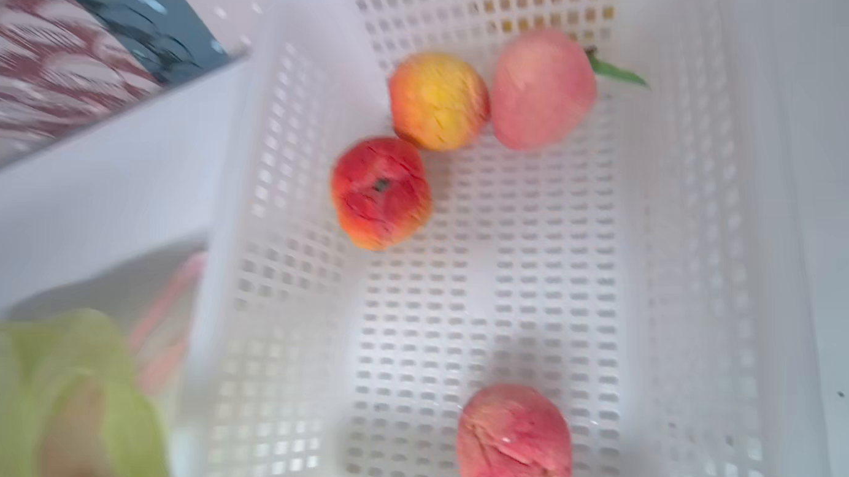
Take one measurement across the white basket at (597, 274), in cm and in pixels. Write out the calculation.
Real span ≈ 26.6 cm
Edges: (207, 272), (802, 272)
Span in pixels = 802 - 207 = 595 px
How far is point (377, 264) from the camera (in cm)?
30.9
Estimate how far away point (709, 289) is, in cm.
18.8
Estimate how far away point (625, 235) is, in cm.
26.4
